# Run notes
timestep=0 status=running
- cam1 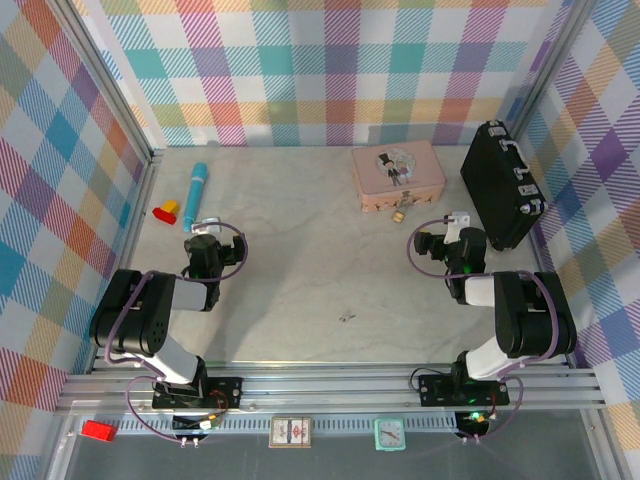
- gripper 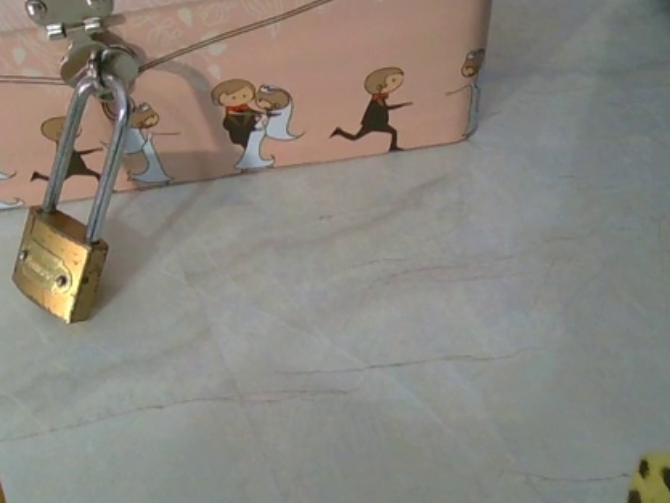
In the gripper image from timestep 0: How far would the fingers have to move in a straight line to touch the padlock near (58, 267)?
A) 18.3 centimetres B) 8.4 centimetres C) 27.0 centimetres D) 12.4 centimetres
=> D
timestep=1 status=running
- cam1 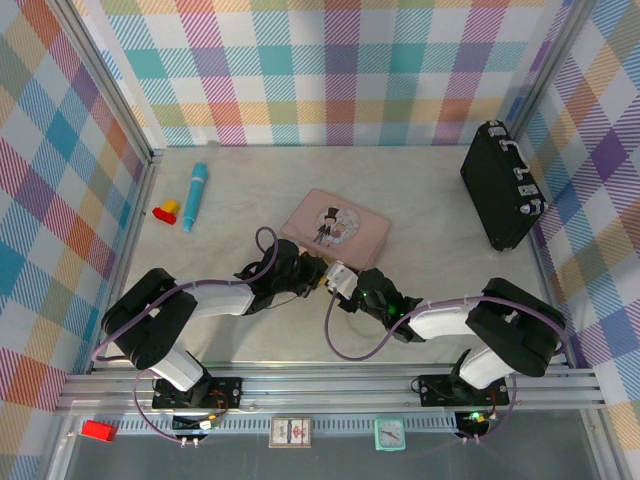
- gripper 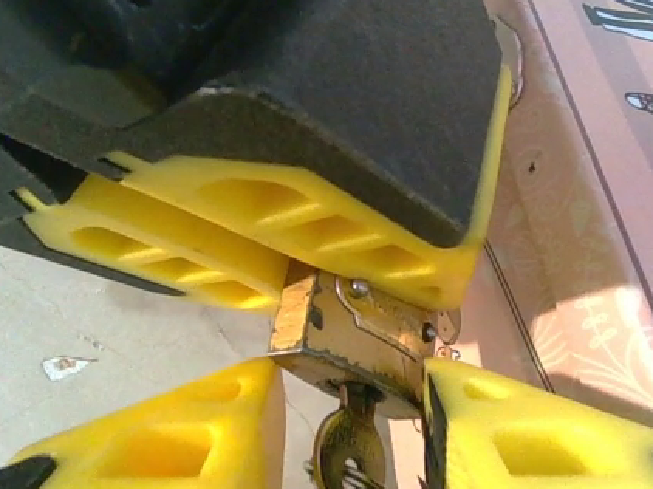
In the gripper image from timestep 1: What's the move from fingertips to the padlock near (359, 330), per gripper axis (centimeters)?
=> right by 0.1 centimetres, then up by 1.1 centimetres, then forward by 0.1 centimetres
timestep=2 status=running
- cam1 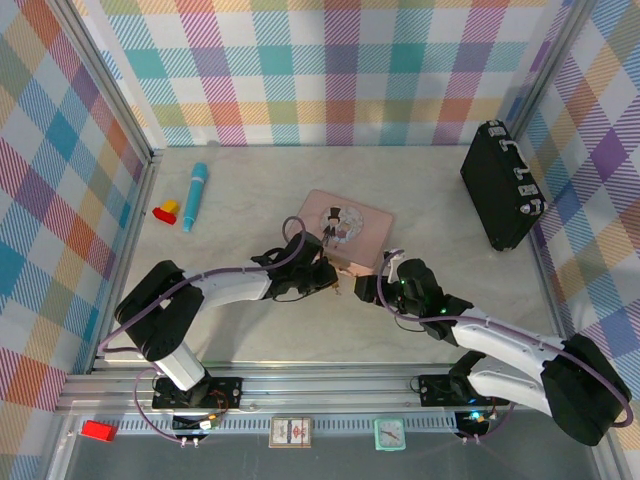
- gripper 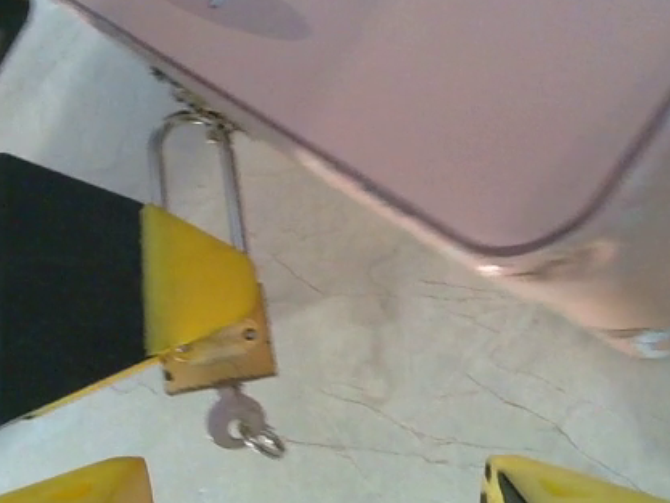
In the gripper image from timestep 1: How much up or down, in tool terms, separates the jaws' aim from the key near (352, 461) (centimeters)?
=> down by 0.6 centimetres
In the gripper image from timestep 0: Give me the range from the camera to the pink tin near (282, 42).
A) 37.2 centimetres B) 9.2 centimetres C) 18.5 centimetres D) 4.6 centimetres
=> C
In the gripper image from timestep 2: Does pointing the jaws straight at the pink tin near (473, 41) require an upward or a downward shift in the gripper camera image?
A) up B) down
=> A
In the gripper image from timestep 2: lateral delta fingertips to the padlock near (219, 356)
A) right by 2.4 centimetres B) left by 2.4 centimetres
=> B
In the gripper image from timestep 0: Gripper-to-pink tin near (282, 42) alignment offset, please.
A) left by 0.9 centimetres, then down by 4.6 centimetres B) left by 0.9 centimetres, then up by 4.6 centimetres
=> B
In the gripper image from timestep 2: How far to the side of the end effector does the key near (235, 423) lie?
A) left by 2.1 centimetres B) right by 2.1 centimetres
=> A
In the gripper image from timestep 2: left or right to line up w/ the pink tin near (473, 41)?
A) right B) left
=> A
